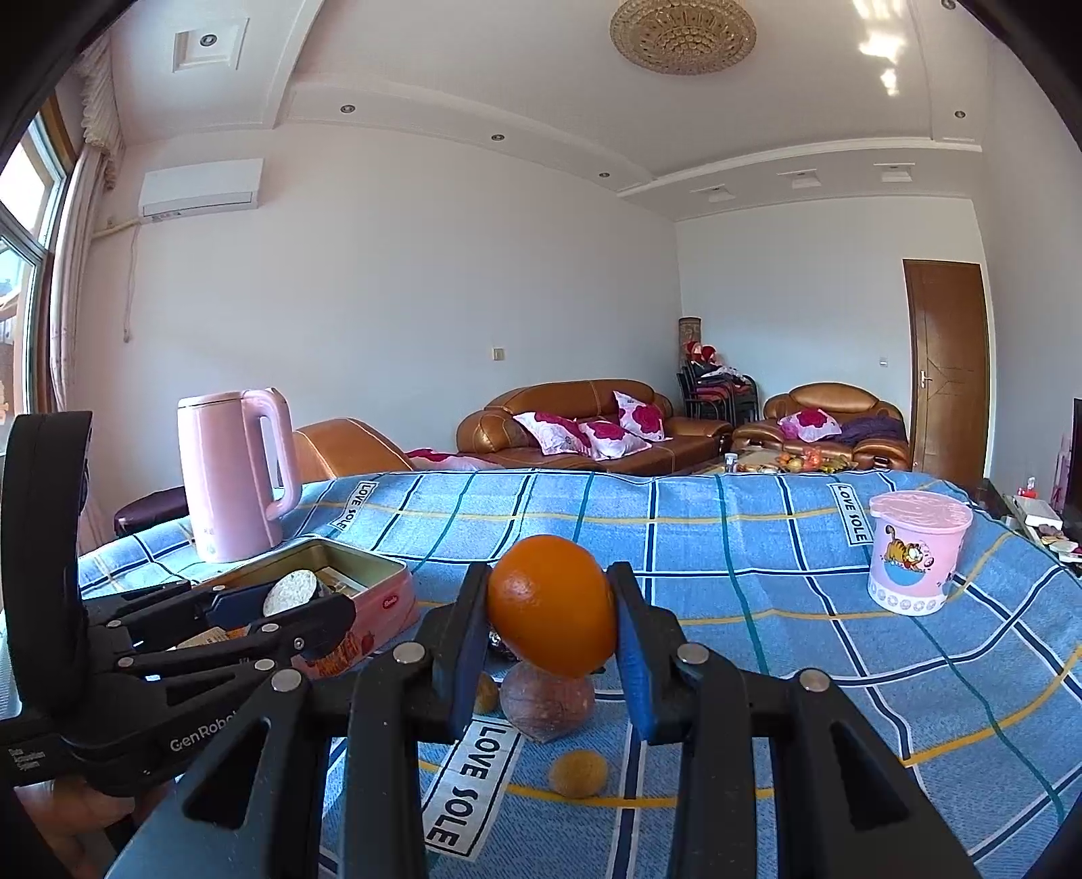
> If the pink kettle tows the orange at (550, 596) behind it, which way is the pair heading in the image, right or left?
Left.
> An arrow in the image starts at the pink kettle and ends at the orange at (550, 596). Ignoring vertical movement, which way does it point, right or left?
Right.
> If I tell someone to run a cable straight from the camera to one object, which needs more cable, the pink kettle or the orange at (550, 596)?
The pink kettle.
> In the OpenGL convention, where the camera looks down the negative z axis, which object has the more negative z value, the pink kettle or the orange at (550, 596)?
The pink kettle.
